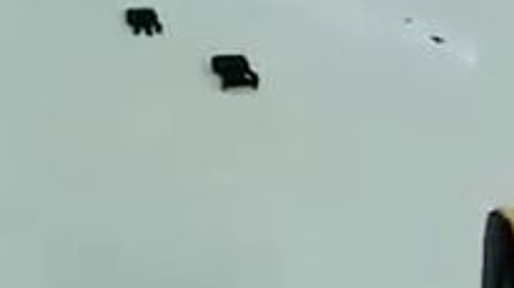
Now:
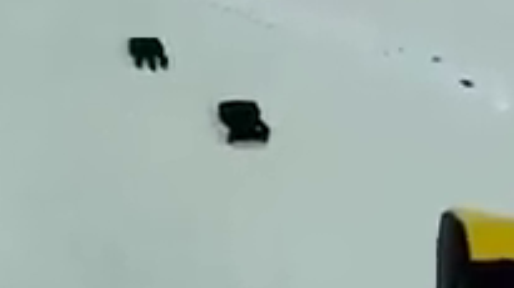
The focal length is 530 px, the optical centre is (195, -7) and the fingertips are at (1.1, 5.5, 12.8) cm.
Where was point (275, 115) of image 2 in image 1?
[262, 66]
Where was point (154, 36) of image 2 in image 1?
[148, 7]
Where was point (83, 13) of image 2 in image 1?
[66, 0]
